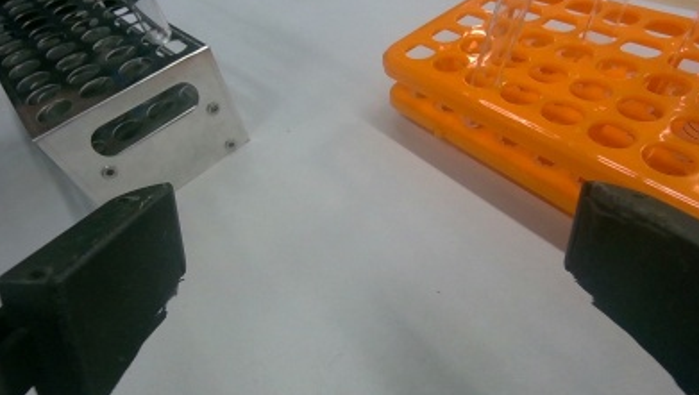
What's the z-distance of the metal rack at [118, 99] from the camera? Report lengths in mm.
I'd estimate 202 millimetres.
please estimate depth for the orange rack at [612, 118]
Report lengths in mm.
Depth: 170 millimetres.
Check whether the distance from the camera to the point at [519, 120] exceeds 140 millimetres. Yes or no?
Yes.
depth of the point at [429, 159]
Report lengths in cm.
23.9 centimetres.
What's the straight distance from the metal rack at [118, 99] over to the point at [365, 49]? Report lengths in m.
Around 0.203 metres, point to point.
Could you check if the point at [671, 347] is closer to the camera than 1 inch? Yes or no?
No.
